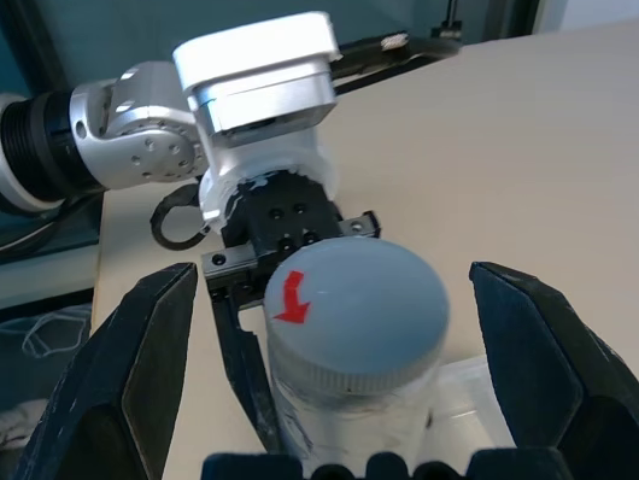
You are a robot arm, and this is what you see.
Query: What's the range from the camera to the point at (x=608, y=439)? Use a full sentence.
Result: The point at (x=608, y=439) is at a depth of 3.0 in.
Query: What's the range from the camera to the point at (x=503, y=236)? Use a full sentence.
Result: The point at (x=503, y=236) is at a depth of 16.6 in.
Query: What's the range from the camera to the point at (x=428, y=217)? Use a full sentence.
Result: The point at (x=428, y=217) is at a depth of 17.7 in.
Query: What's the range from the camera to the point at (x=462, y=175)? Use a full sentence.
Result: The point at (x=462, y=175) is at a depth of 19.9 in.
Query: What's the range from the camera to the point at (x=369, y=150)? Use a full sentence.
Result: The point at (x=369, y=150) is at a depth of 21.9 in.
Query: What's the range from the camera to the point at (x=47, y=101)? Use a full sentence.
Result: The point at (x=47, y=101) is at a depth of 10.3 in.
